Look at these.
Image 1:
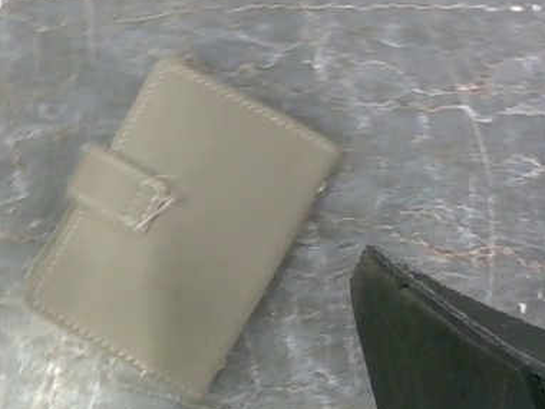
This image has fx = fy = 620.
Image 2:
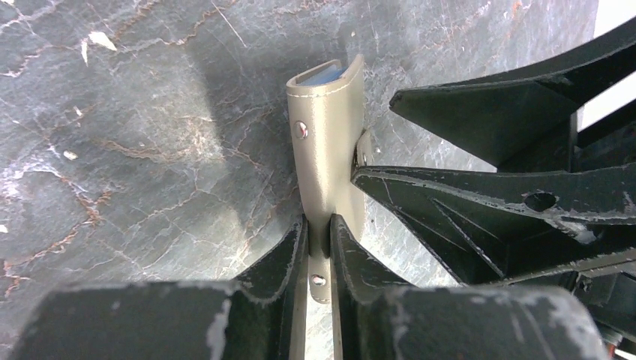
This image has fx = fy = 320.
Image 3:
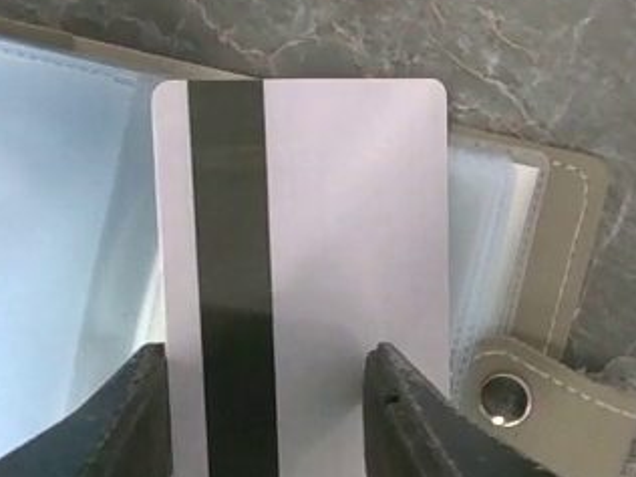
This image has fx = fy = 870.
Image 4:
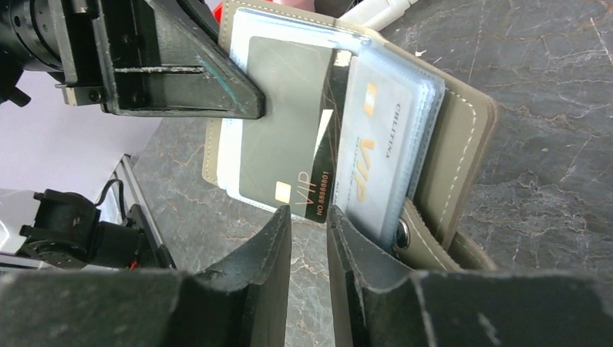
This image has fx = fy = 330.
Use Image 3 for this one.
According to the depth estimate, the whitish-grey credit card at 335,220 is 14.5 cm from the camera.
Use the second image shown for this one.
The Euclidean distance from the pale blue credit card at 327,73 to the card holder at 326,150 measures 3.5 cm.
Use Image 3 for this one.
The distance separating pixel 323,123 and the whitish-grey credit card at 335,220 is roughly 1.6 cm.
